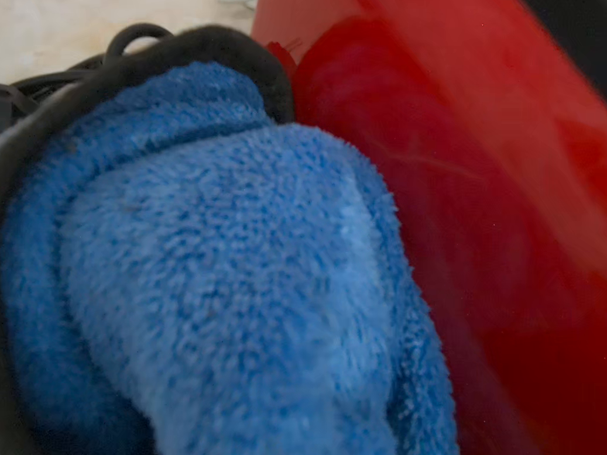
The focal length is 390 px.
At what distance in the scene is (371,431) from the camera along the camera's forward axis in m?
0.049

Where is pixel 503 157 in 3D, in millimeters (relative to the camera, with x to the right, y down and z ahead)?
(31, -10, 59)

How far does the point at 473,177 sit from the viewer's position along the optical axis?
0.206ft

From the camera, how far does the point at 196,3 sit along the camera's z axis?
283mm

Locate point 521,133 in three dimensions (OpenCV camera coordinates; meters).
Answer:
(0.033, -0.013, 0.056)

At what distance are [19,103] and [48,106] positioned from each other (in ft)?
0.561

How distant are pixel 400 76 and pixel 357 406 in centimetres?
5.1

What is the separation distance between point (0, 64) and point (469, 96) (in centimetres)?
27.6

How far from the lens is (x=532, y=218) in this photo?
0.057 metres

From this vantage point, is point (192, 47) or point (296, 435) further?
point (192, 47)

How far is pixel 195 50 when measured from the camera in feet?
0.226

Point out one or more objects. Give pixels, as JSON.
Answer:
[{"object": "cloth", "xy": [234, 285]}]

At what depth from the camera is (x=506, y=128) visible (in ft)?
0.189

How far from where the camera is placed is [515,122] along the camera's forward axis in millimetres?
56

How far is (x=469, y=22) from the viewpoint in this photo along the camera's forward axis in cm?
5.8

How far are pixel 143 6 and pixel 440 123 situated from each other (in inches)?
10.91
